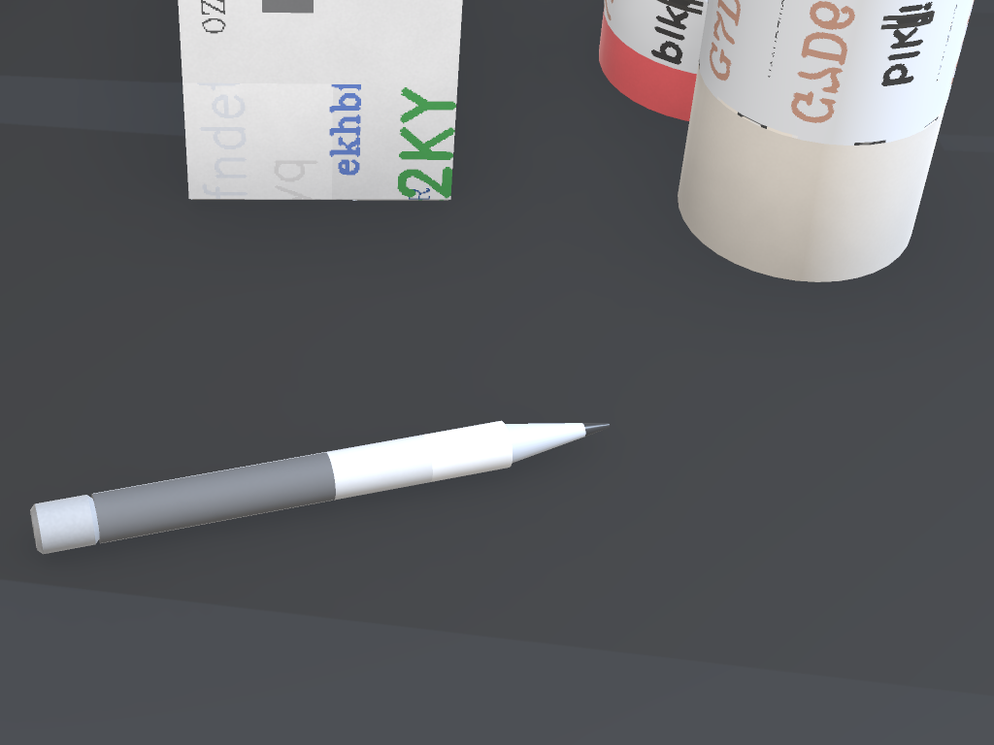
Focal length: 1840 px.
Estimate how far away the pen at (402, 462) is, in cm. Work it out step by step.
True size: about 12.2 cm
Edge pixels: (33, 530), (609, 425)
Size in the image = sqrt((609 - 33)^2 + (530 - 425)^2) = 585 px
Depth = focal length * true size / size in the image = 1840 * 12.2 / 585 = 38.4 cm
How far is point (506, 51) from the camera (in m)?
0.520
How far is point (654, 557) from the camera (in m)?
0.376
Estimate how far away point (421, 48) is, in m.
0.433
